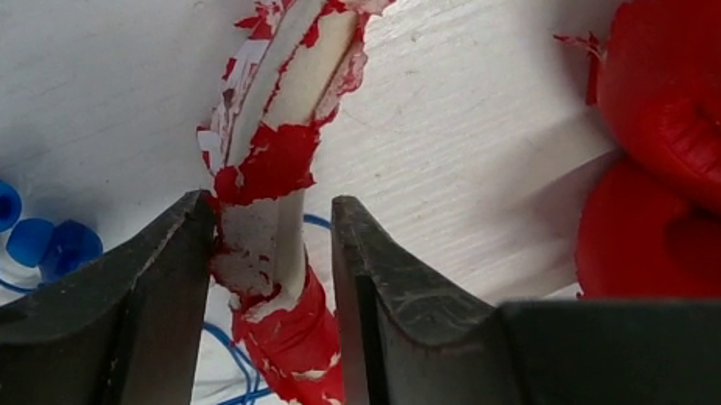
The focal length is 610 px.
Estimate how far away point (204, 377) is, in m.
0.197
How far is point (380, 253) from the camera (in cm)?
10.3
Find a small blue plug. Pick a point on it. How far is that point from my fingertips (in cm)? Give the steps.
Where the fingertips would meet: pixel (270, 208), depth ≈ 14.9 cm
Small blue plug: pixel (59, 250), depth ≈ 14.8 cm
Ahead = object depth - fingertip depth = 14.8 - 14.9 = -0.1 cm
Right of the fingertips ≈ -5.1 cm
Down from the fingertips ≈ 1.0 cm
Distance = sqrt(ahead^2 + right^2 + down^2) = sqrt((-0.1)^2 + (-5.1)^2 + 1.0^2) = 5.2 cm
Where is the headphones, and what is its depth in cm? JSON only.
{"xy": [696, 72], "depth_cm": 13.5}
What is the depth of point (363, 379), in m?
0.081
